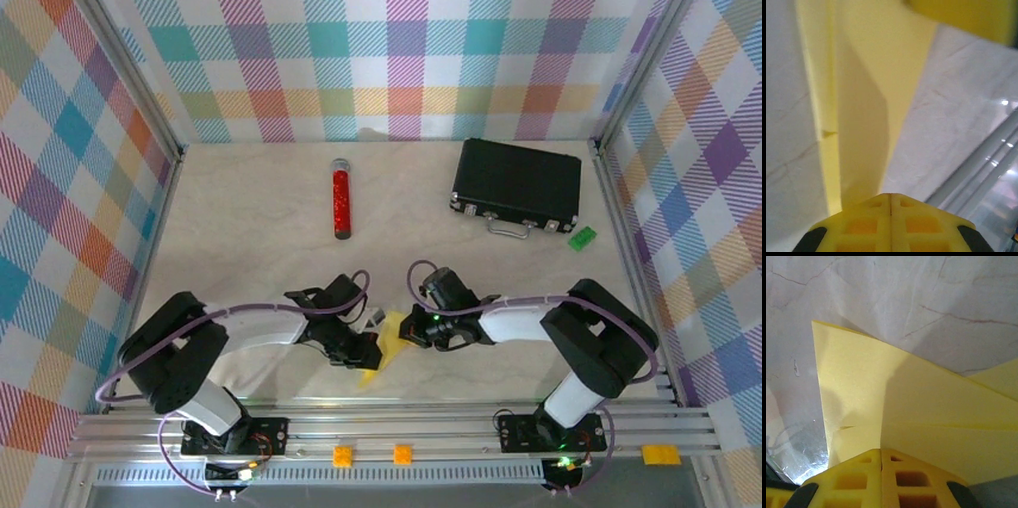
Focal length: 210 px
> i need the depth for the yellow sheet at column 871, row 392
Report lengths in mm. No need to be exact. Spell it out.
eighty-two millimetres
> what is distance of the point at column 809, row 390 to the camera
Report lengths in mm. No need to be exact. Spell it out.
one hundred twenty millimetres
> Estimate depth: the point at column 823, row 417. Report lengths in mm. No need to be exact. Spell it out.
one hundred seventeen millimetres
